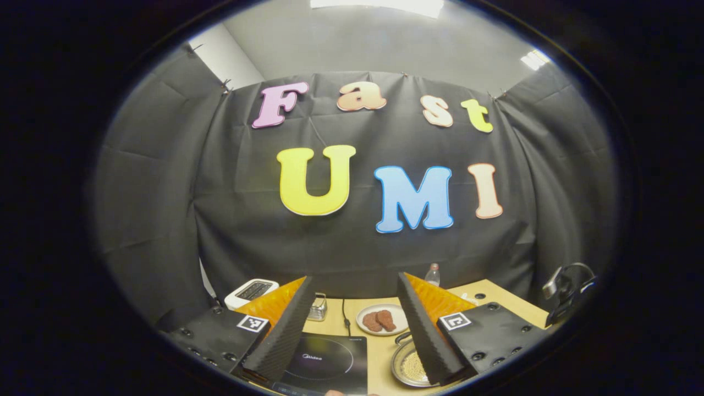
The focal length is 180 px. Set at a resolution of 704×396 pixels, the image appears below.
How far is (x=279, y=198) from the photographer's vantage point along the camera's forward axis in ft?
2.432

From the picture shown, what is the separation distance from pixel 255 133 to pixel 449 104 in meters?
1.135

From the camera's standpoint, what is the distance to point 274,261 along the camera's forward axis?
0.730 metres

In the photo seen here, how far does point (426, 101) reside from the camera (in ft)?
2.617

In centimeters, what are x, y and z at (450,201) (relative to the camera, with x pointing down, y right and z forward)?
(0.5, 46.7, 73.1)

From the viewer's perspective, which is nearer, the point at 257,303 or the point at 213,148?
the point at 257,303

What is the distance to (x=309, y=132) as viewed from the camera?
772mm

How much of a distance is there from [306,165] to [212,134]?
69.3 cm

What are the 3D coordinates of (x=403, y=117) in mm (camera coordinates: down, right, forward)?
(-479, 269, 776)

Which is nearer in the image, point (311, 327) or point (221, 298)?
point (311, 327)

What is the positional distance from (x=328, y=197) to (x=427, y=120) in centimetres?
68.5

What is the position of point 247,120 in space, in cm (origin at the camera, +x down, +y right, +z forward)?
(-51.4, -58.7, 76.9)

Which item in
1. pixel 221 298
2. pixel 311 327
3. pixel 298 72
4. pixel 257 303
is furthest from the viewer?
pixel 298 72

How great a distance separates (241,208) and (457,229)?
105.0 cm

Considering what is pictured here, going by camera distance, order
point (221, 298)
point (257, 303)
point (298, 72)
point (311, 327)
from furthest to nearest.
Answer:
point (298, 72) > point (221, 298) > point (311, 327) > point (257, 303)

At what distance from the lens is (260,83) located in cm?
81.9

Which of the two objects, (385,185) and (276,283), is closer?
(276,283)

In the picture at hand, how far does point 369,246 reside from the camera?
2.431ft

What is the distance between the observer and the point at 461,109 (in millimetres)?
784

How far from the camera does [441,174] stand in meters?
0.735

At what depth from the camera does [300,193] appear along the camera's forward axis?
741 millimetres

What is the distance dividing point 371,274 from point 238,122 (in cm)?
117.0

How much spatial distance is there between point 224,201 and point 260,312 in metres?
0.883
